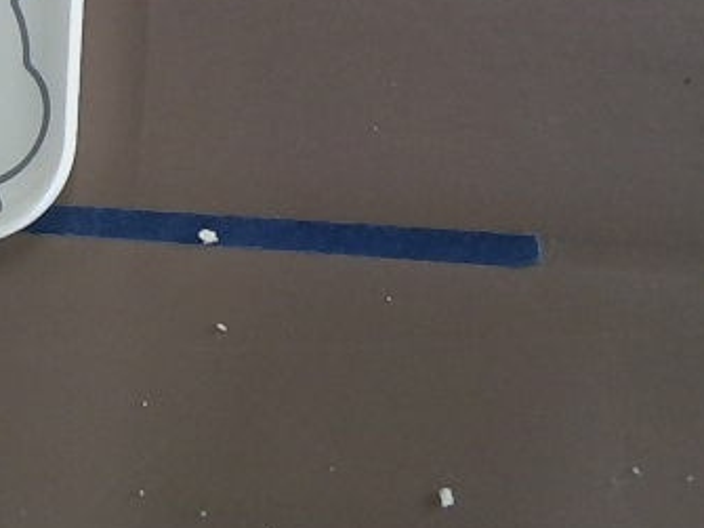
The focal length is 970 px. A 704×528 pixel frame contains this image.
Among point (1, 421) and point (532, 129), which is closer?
point (532, 129)

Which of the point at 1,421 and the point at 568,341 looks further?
the point at 1,421

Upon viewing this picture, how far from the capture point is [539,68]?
289mm

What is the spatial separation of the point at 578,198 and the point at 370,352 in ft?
0.25

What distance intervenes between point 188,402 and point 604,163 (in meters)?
0.14

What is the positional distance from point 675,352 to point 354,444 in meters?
0.10

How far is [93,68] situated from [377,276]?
0.369 ft

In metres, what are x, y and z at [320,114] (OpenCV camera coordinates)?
(-0.010, -0.046, 0.297)

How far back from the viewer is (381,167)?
295 millimetres

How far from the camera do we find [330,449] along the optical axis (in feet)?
0.98

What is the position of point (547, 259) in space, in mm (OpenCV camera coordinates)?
(57, -1, 290)

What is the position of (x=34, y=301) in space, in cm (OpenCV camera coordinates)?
(-10.2, 1.2, 30.9)

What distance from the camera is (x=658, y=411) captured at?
0.29 m

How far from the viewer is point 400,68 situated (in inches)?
11.56

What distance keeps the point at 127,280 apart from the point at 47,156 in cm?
4.8

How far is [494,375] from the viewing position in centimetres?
29.2

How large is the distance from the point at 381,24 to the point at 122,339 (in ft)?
0.42

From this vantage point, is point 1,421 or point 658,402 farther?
point 1,421

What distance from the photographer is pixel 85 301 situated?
0.31 m

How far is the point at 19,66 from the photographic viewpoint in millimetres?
307

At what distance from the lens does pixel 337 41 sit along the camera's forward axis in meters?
0.30
